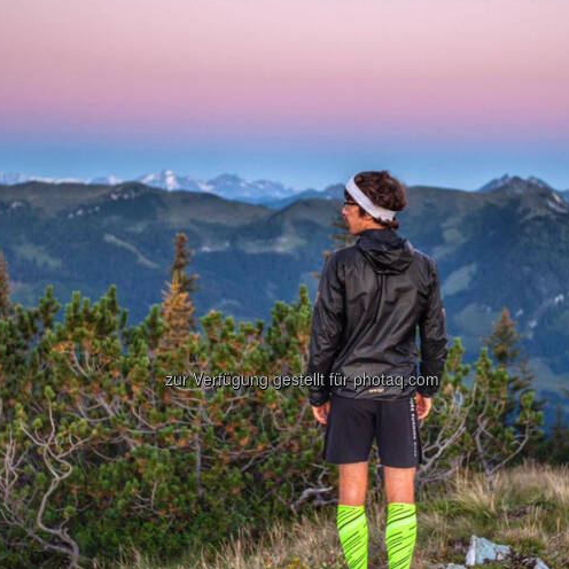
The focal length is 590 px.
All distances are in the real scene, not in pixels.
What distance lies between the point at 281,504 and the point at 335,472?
88 cm

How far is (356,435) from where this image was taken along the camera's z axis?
3840 millimetres

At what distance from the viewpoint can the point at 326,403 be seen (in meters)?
4.07

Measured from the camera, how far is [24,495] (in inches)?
296

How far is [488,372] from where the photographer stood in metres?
9.57

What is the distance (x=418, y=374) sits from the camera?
4099 millimetres

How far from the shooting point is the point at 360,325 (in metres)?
3.82

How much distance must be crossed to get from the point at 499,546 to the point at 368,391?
2.12 m

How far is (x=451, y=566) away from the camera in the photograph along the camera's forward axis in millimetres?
4584

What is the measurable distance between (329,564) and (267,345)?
15.3ft

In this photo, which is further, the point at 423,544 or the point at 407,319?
the point at 423,544

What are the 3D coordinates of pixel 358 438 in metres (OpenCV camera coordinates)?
(0.49, 1.01, 3.84)

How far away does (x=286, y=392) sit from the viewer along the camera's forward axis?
28.3 ft

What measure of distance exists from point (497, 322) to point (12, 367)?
39091 millimetres

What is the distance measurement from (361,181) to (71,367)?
5701 mm

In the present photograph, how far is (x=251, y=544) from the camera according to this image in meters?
6.60

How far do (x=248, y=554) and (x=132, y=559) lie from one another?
2.06 m

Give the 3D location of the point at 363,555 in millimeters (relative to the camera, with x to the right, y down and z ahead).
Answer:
(543, 1871, 4018)

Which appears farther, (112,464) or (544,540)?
(112,464)

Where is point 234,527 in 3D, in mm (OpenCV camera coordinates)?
(-646, 3159, 7658)

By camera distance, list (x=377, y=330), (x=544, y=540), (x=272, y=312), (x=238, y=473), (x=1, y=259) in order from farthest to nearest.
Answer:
1. (x=1, y=259)
2. (x=272, y=312)
3. (x=238, y=473)
4. (x=544, y=540)
5. (x=377, y=330)

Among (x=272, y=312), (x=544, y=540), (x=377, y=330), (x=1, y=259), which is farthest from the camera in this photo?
(x=1, y=259)
